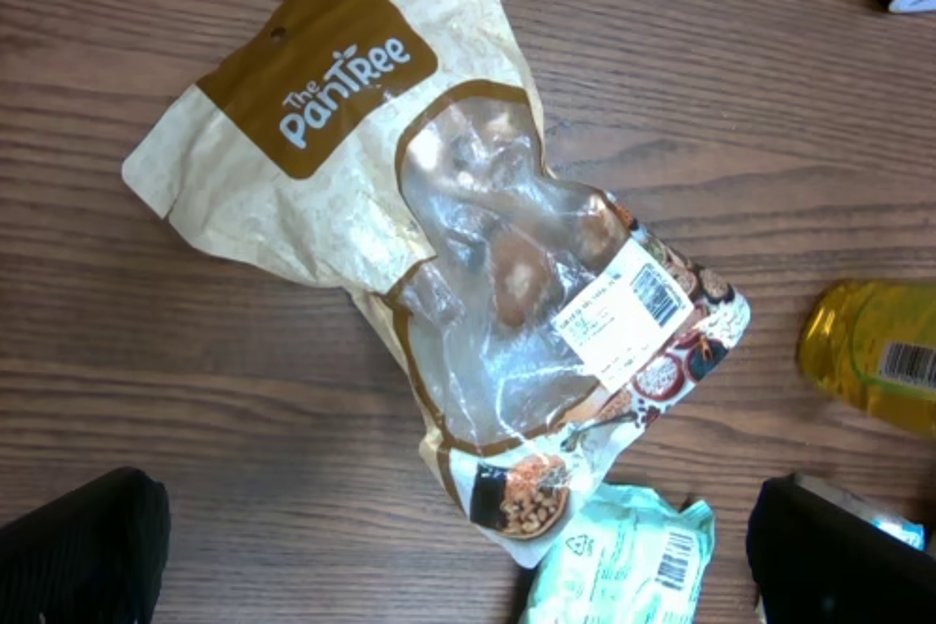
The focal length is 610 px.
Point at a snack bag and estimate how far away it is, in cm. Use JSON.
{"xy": [341, 166], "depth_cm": 20.0}
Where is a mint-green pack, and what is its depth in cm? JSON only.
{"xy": [628, 559], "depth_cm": 25.9}
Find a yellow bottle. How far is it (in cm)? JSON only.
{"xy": [929, 352], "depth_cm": 22.9}
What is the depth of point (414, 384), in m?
0.23
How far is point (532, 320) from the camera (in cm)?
23.2
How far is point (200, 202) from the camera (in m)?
0.21
